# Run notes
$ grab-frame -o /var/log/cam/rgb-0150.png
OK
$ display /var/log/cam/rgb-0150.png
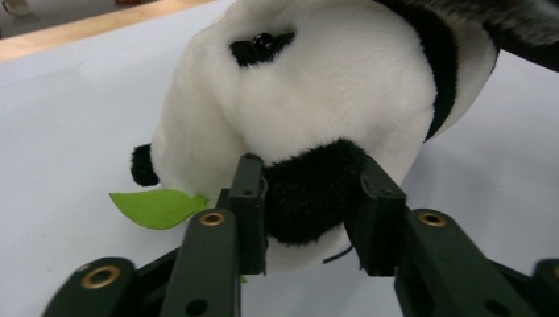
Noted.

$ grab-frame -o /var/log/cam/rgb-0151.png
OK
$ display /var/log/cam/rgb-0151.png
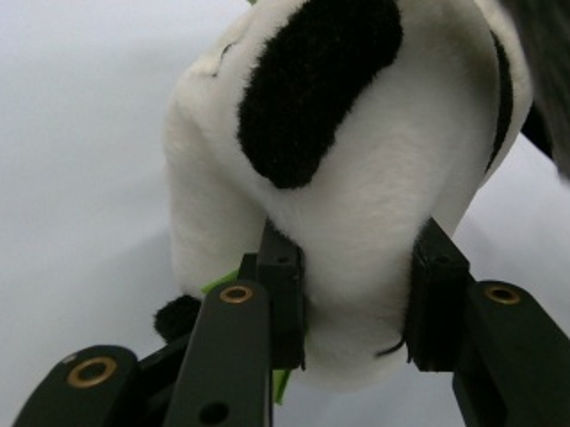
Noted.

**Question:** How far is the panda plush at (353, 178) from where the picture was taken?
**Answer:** ~0.101 m

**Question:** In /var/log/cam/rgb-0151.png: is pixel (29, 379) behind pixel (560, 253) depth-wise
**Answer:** no

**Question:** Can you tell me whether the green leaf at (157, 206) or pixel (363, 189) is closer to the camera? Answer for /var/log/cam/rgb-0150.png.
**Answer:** pixel (363, 189)

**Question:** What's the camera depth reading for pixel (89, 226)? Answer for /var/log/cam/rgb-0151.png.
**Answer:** ~0.185 m

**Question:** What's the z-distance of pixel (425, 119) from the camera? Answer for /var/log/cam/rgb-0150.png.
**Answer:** ~0.124 m

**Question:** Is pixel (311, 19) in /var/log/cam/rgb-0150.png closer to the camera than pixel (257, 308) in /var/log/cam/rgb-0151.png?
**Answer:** no

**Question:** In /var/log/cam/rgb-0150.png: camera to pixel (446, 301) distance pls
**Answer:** ~0.049 m

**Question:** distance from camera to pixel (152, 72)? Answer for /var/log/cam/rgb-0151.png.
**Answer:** ~0.258 m

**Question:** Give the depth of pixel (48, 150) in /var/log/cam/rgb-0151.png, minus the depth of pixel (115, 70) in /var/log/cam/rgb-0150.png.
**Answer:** -0.053 m

